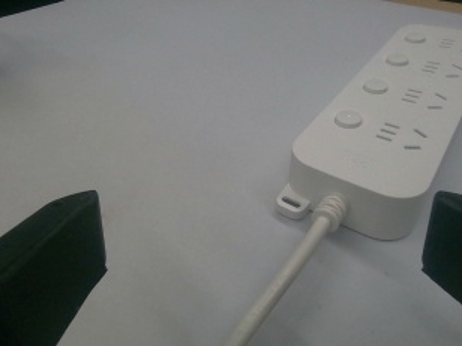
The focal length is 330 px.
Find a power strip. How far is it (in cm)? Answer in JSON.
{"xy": [371, 146], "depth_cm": 16.4}
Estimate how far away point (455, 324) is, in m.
0.130
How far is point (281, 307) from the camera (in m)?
0.141
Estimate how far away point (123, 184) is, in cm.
20.6
